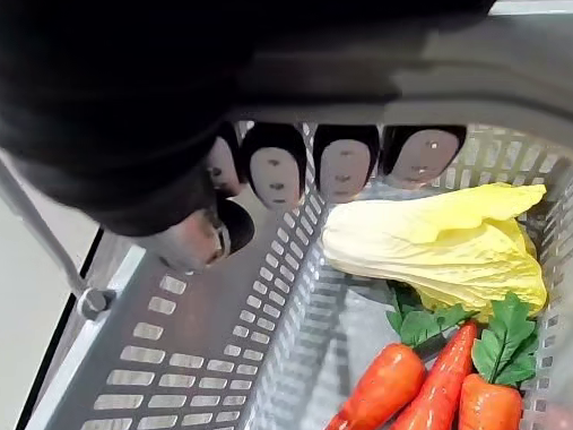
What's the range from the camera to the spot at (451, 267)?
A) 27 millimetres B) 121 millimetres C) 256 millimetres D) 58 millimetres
C) 256 millimetres
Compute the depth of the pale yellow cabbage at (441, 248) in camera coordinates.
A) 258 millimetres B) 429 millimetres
A) 258 millimetres
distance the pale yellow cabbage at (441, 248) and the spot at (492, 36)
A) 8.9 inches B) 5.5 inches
A) 8.9 inches
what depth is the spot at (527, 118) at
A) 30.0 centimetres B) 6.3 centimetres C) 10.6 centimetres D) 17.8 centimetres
B) 6.3 centimetres
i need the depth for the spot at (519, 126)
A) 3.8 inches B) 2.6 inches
B) 2.6 inches
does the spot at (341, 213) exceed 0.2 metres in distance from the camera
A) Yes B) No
A) Yes
